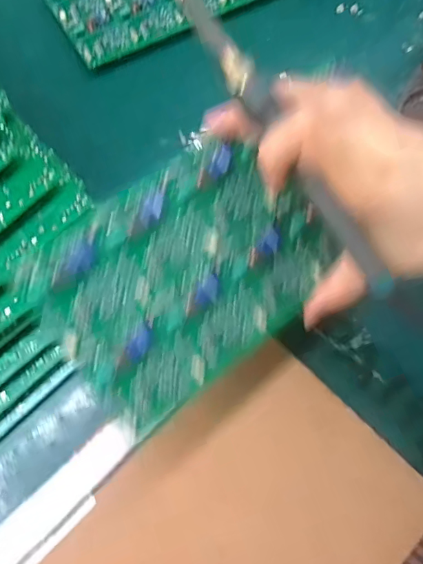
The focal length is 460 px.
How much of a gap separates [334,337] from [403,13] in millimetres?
323

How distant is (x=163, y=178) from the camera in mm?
245

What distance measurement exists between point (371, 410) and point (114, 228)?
0.718 feet

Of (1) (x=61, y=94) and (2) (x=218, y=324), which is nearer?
(2) (x=218, y=324)

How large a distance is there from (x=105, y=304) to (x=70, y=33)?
0.984ft

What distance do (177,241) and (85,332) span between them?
6.8 cm

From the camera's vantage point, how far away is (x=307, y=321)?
0.280 meters

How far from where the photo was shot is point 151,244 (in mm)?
241

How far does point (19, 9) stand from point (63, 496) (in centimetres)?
42.2

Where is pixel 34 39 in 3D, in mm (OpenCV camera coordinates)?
(-160, -218, 422)

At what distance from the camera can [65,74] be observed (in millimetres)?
414

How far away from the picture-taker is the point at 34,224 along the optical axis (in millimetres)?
291

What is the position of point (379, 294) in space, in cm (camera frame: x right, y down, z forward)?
(8.4, 0.7, 23.8)

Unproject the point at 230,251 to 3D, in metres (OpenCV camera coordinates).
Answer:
(0.010, -0.017, 0.257)

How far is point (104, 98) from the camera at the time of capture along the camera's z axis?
40.4 centimetres

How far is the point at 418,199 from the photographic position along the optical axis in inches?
8.70

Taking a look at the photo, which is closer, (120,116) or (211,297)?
(211,297)

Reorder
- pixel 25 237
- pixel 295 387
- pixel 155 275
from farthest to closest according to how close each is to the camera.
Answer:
pixel 295 387
pixel 25 237
pixel 155 275

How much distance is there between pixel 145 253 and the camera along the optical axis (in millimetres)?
240

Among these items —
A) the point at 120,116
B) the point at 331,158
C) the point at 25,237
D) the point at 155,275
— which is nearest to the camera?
the point at 331,158

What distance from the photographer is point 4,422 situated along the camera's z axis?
0.977 feet

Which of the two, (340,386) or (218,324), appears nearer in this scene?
(218,324)
